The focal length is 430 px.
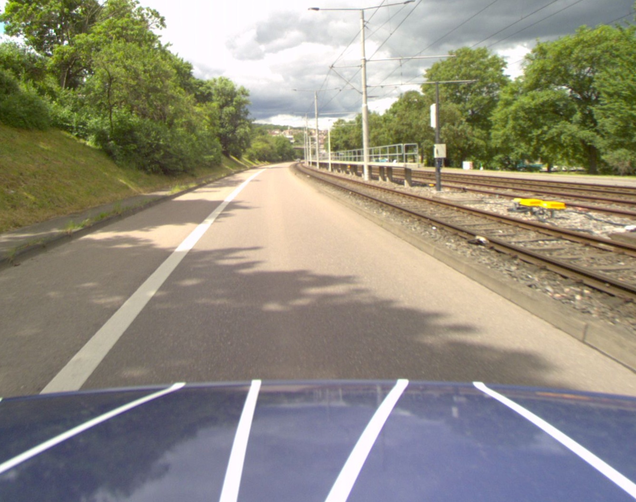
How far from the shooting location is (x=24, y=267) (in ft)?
21.1

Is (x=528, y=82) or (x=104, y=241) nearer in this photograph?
(x=104, y=241)

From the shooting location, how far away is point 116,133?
1943 centimetres

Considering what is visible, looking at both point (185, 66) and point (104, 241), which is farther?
point (185, 66)

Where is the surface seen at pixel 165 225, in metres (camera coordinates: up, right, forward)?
(0.63, -4.00, 10.83)

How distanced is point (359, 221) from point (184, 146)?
68.4 ft

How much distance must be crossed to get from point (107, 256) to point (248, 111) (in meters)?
69.4

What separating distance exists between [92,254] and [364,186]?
56.5ft

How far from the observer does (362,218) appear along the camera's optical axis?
11.3 metres

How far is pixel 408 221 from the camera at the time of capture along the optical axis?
36.9ft

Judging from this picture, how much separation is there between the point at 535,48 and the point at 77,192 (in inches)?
1617

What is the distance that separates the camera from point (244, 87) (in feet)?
229

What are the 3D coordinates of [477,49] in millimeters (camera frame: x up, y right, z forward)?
(27837, 21761, 59363)

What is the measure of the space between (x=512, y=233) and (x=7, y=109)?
752 inches

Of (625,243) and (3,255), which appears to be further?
(625,243)

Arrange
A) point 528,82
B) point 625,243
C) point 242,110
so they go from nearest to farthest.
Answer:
point 625,243 < point 528,82 < point 242,110

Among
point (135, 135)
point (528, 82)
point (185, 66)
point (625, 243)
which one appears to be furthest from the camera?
point (185, 66)

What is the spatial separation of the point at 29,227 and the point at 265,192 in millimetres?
12527

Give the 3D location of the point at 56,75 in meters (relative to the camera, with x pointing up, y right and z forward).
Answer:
(10.71, -16.42, 23.55)

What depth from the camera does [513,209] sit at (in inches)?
498

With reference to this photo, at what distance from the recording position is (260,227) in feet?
34.1

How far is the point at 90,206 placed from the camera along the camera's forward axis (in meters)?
12.5

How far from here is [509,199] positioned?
1473 centimetres
